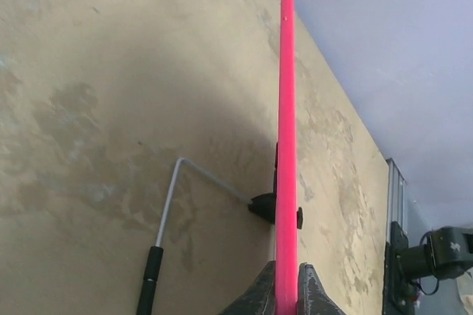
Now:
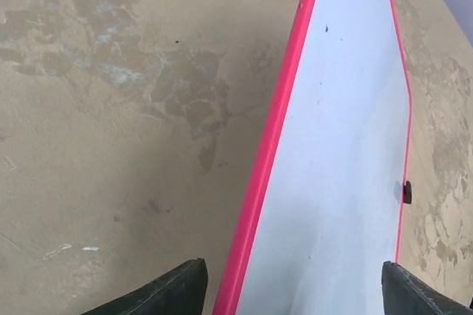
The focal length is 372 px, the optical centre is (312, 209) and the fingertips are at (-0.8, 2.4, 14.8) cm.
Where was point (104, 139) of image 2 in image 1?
[99, 269]
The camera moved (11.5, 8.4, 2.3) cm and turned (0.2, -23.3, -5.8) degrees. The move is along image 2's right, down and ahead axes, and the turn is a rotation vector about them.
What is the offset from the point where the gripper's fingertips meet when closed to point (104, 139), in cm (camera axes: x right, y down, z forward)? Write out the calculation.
Match in image 1: (99, 269)
Lens distortion: small
Corrected for the turn = (99, 269) rotated by (-0.2, 23.3, 5.8) degrees = (265, 251)
Parallax in x = 265 - 104 = 161 px
Pixels from centre = 265 - 312 = -47 px
Depth = (focal length * move right - pixels from centre * move ahead) / parallax = (372 * 11.5 - (-47) * 2.3) / 161 = (4278 - (-108.1)) / 161 = 4386.1 / 161 = 27.2 cm
Right of the camera = (x - centre x) * depth / focal length = (104 - 312) * 27.2 / 372 = -15.2 cm
Down from the camera = (y - centre y) * depth / focal length = (139 - 209) * 27.2 / 372 = -5.1 cm
From the fingertips = (right, down, depth) - fingertips = (-15.2, -5.1, 27.2) - (-0.8, 2.4, 14.8) = (-14.4, -7.5, 12.4) cm
Between the fingers? no
